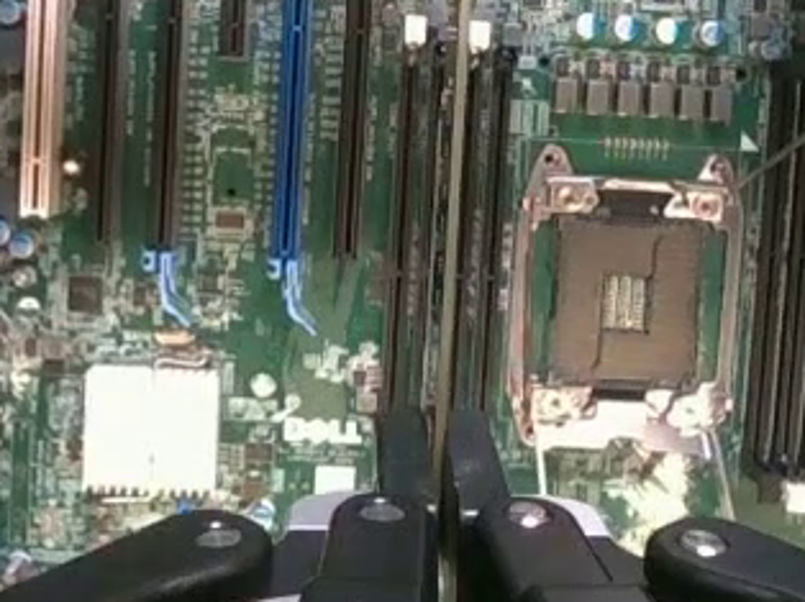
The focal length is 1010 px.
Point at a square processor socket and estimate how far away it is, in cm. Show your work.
Location: (629, 272)
Opposite edges: (622, 394), (635, 220)
Size in the image = √((635 − 622)² + (394 − 220)²) = 174 px
Actual size ≈ 5.9 cm
Depth = focal length × actual size ÷ size in the image = 1010 × 5.9 ÷ 174 = 34.2 cm
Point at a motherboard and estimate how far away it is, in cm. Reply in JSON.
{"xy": [326, 147], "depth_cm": 33.5}
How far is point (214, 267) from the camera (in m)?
0.337
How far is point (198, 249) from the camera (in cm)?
33.6
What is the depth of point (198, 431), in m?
0.336
